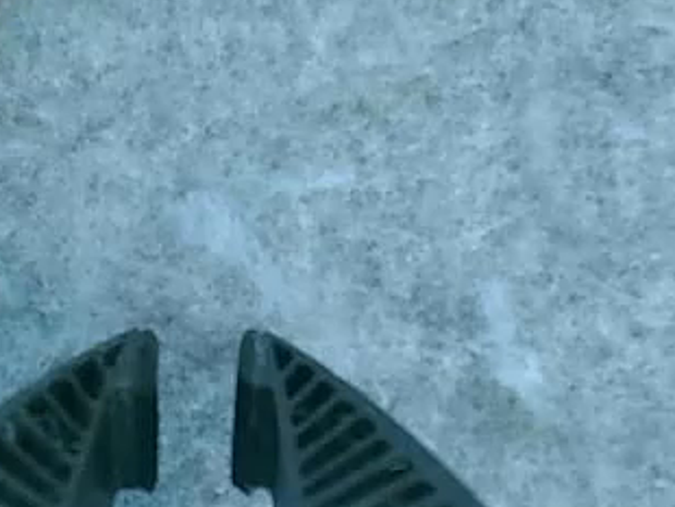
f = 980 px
How far does the spot at pixel (38, 260) sit from the spot at pixel (353, 233) (m)?
Answer: 0.050
Estimate how far from the lens the spot at pixel (353, 233) is. Use m.
Answer: 0.155
How far back from the lens is the spot at pixel (66, 283) (m)?
Answer: 0.152
Estimate the distance between the camera and the spot at pixel (116, 5). Use m.
Answer: 0.163
How far is the spot at pixel (567, 286) located from the spot at pixel (447, 455) (m)?
Answer: 0.031
How far would I have to move to get from the spot at pixel (66, 283) to the spot at pixel (321, 112) in a straight line (m)?
Answer: 0.049
How far away from the viewer does the spot at pixel (567, 286) sit (m)?
Answer: 0.155
Tell me the distance from the camera to the spot at pixel (38, 260). Use m.
Answer: 0.153
